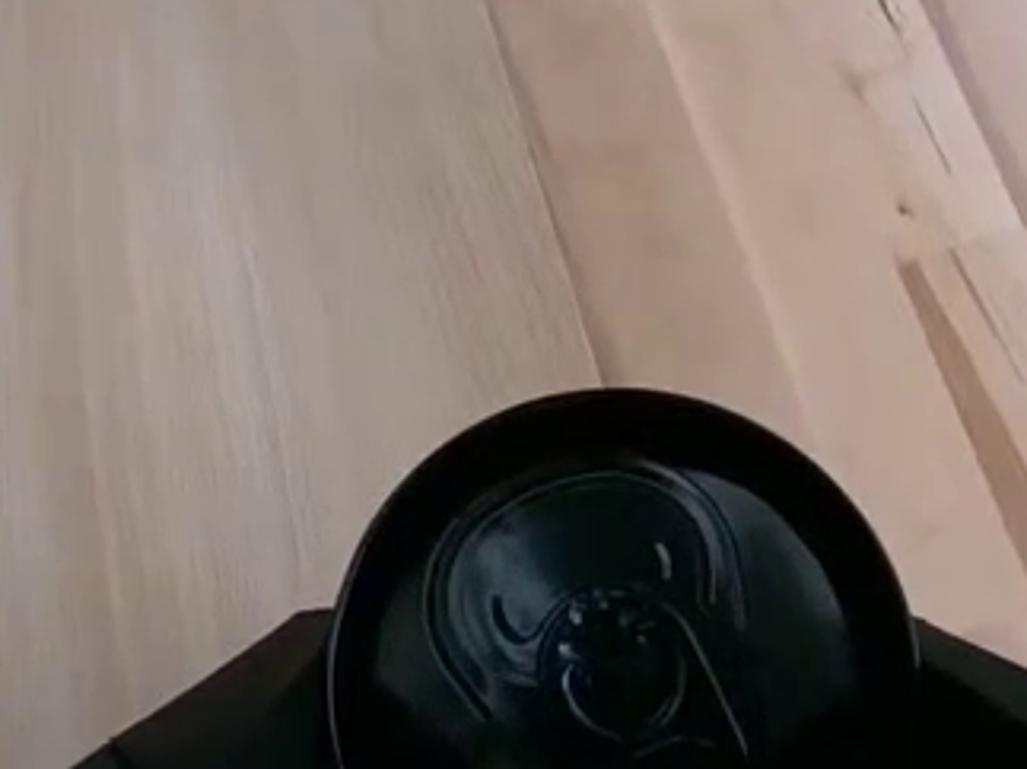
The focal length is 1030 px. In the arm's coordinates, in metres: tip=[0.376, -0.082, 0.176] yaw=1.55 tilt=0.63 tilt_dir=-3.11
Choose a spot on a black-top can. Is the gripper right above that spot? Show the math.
Black-top can: at (621, 681)
Where the gripper would land: (637, 654)
Error right in the picture ≈ -0.002 m
Error up in the picture ≈ -0.004 m
Picture right, in the arm's axes = (cos(yaw), sin(yaw)) = (cos(1.55), sin(1.55)) = (0.021, 1.000)
Picture up, in the arm's axes = (-sin(yaw), cos(yaw)) = (-1.000, 0.021)
Move = error right × picture right + error up × picture up = -0.002 × (0.021, 1.000) + (-0.004) × (-1.000, 0.021) = (0.004, -0.002) m
New position = tip + move = (0.376, -0.082) + (0.004, -0.002) = (0.380, -0.084) m
Distance to move = √(0.004² + (-0.002)²) = 0.004 m
Lined up (within 0.02 m)? 0.004 < 0.02, so yes
